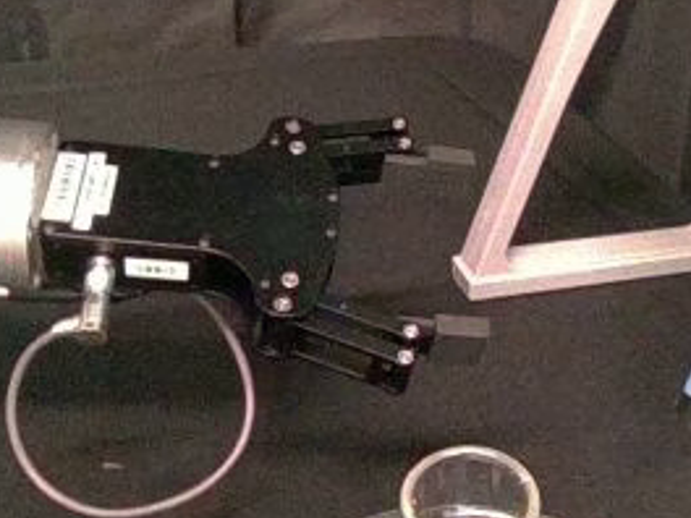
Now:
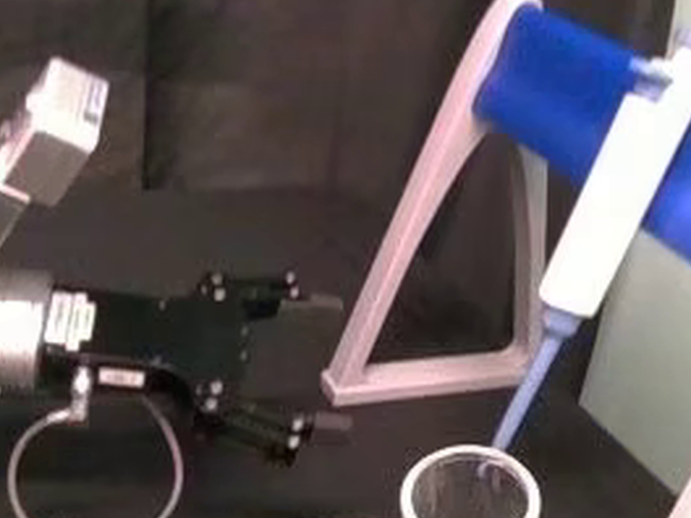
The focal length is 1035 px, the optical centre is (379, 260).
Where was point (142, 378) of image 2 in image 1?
[186, 269]
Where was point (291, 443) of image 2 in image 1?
[402, 357]
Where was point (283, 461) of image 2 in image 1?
[393, 382]
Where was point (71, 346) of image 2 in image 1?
[82, 226]
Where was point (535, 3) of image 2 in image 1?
out of view
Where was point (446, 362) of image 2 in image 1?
[616, 240]
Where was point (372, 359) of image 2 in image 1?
[518, 239]
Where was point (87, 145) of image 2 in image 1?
out of view
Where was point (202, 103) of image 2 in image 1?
out of view
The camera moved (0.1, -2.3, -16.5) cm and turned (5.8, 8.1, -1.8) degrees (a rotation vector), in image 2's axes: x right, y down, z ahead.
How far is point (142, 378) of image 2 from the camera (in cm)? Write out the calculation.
In image 1: (186, 269)
Lens distortion: small
With the camera's turn undone = (186, 269) rotated by (-5.8, -8.1, 1.8) degrees = (26, 368)
Disparity in x = 26 - 142 = -116 px
Pixels from centre = 26 - 379 = -353 px
Depth = (focal length * move right - pixels from centre * move ahead) / disparity = (1035 * 0.1 - (-353) * (-16.5)) / (-116) = (103.5 - 5824.5) / (-116) = -5721 / (-116) = 49.3 cm
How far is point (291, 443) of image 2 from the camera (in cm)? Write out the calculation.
In image 1: (402, 357)
Lens distortion: small
With the camera's turn undone = (402, 357) rotated by (-5.8, -8.1, 1.8) degrees = (249, 464)
Disparity in x = 249 - 291 = -42 px
Pixels from centre = 249 - 379 = -130 px
Depth = (focal length * move right - pixels from centre * move ahead) / disparity = (1035 * 0.1 - (-130) * (-16.5)) / (-42) = (103.5 - 2145) / (-42) = -2041.5 / (-42) = 48.6 cm
